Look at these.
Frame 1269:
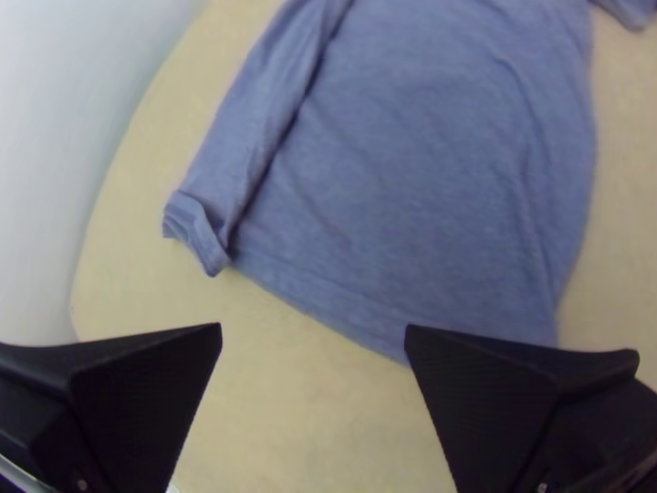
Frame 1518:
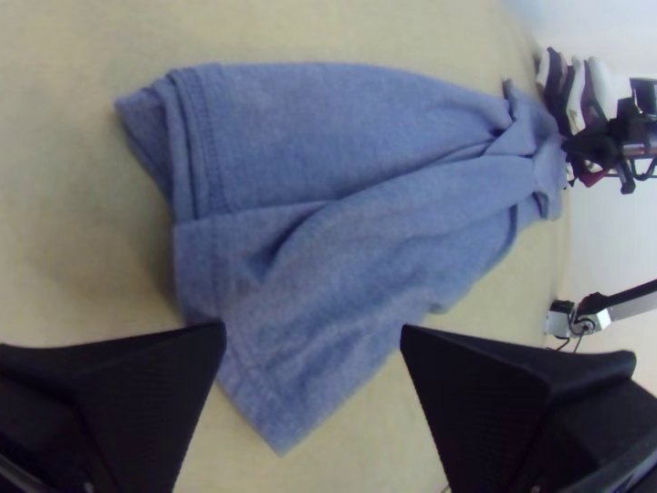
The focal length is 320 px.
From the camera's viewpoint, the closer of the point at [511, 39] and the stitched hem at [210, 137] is the stitched hem at [210, 137].
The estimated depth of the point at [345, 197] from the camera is sixteen centimetres.
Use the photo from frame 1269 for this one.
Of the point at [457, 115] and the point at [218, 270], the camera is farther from the point at [218, 270].
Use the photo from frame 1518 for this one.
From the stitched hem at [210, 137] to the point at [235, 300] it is seven centimetres.
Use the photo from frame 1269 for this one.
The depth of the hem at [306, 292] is twenty-three centimetres.
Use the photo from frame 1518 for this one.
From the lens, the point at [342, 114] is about seventeen centimetres away.
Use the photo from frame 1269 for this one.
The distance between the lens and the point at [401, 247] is twenty centimetres.
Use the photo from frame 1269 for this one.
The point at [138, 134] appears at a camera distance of thirty-nine centimetres.
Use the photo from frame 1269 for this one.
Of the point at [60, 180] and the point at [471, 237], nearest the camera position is the point at [471, 237].
